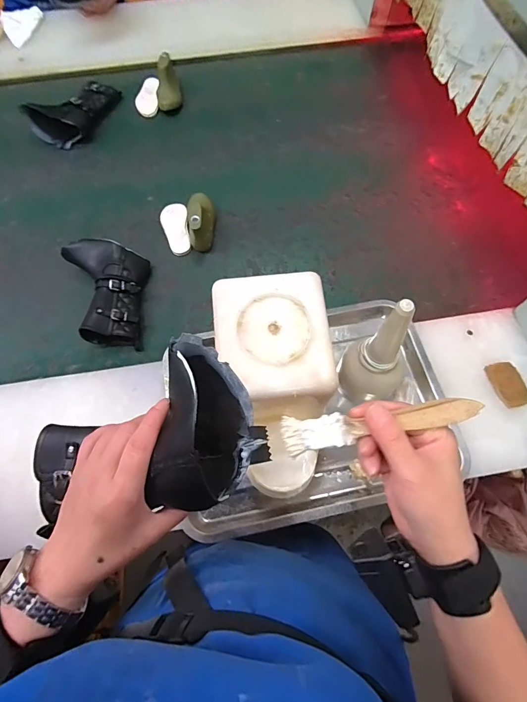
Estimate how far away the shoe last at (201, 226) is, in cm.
70.9
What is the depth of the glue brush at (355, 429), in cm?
27.1
